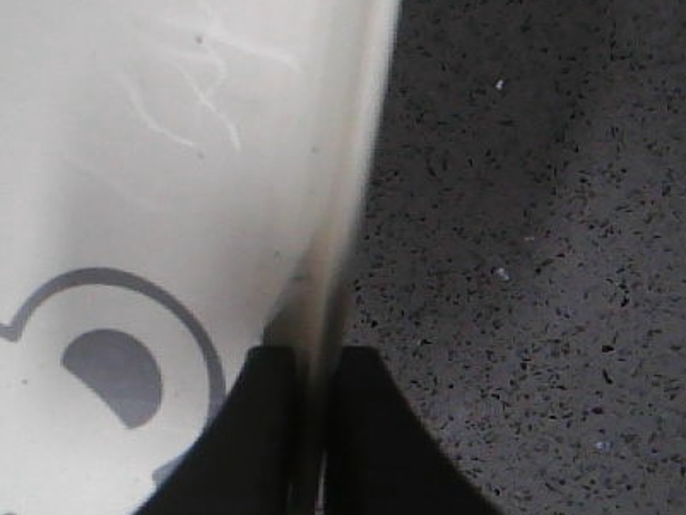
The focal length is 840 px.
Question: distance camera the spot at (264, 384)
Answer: Around 103 mm.

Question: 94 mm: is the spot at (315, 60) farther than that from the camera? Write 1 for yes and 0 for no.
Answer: 1

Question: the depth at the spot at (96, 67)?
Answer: Around 128 mm.

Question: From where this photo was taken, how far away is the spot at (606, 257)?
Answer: Around 287 mm.

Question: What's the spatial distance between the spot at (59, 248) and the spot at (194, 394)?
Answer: Around 32 mm.

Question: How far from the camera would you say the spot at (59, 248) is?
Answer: Around 134 mm.

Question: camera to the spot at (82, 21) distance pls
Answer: Around 127 mm.

